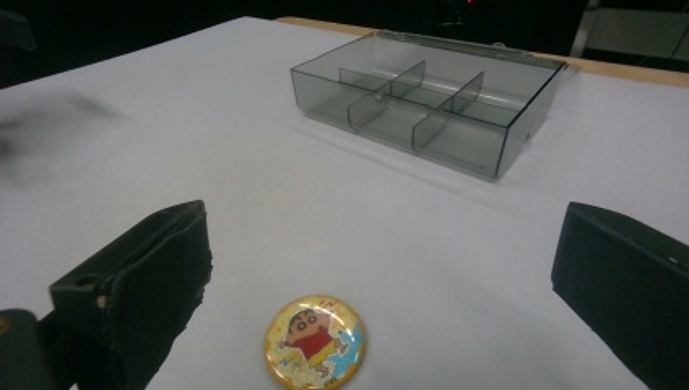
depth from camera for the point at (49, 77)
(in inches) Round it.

18 in

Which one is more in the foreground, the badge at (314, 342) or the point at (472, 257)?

the badge at (314, 342)

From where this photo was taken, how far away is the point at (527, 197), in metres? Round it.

0.22 m

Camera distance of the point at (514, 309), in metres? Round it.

0.16 m

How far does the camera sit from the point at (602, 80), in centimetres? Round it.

34 cm

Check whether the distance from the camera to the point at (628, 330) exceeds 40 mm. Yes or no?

yes

